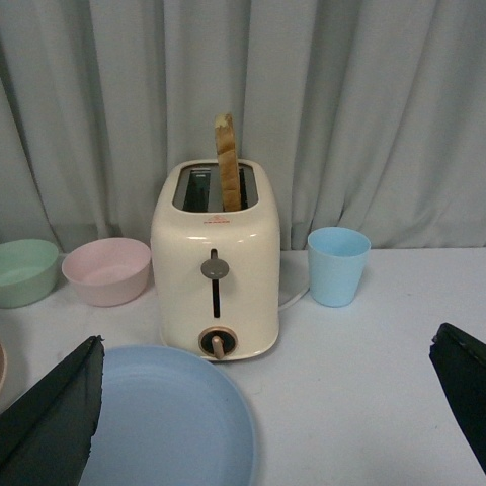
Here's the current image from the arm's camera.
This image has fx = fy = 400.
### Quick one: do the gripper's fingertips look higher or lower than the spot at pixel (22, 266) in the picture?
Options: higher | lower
lower

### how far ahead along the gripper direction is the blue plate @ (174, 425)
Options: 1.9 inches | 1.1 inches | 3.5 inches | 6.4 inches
6.4 inches

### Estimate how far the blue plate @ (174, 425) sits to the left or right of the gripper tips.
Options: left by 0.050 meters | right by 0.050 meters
left by 0.050 meters

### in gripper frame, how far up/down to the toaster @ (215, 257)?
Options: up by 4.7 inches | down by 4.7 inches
down by 4.7 inches

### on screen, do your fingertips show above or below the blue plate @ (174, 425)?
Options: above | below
above

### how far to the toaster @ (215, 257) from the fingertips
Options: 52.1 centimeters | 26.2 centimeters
26.2 centimeters

